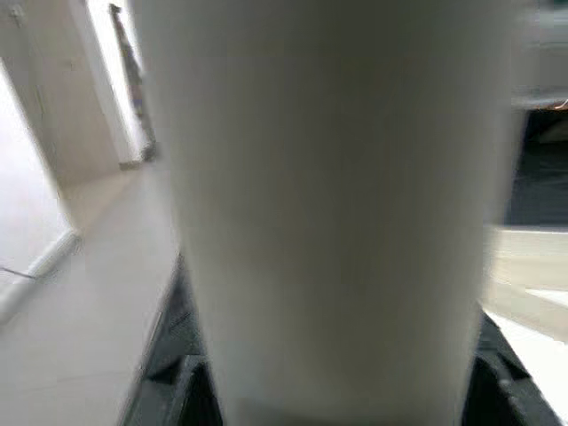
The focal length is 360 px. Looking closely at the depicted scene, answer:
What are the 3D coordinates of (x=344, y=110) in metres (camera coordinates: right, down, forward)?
(0.007, -0.012, 0.044)

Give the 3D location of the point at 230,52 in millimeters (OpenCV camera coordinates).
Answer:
(-7, -18, 43)

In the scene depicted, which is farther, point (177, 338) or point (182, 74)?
point (177, 338)

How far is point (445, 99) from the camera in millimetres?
44

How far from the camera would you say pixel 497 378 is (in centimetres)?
6.2

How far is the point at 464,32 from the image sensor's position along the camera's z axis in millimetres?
42

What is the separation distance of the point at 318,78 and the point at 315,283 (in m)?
0.03

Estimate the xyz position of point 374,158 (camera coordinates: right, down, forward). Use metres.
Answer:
(0.011, -0.006, 0.045)

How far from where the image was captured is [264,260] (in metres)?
0.05

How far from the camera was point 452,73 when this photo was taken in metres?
0.04

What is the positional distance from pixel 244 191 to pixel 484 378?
5.5 cm

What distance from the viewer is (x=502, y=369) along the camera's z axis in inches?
2.47

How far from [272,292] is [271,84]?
0.097 feet

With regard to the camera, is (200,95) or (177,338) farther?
(177,338)

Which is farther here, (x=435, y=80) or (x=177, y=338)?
(x=177, y=338)

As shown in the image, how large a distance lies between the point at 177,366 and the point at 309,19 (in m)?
0.06

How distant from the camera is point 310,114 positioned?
0.144ft

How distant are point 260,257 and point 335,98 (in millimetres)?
24

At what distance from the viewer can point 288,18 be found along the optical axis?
0.132 ft

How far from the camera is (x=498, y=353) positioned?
0.216 ft
